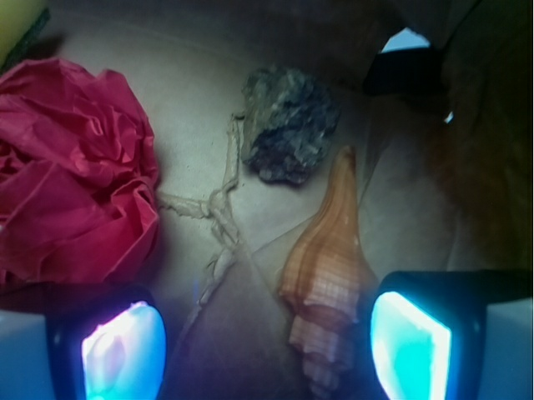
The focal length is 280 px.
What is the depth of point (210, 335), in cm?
9.3
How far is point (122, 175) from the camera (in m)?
0.073
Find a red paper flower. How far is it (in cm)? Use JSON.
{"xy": [78, 167], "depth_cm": 6.2}
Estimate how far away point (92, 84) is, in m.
0.064
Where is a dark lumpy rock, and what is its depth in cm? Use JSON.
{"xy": [292, 114], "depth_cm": 8.1}
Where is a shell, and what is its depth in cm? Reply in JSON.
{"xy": [327, 277], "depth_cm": 8.2}
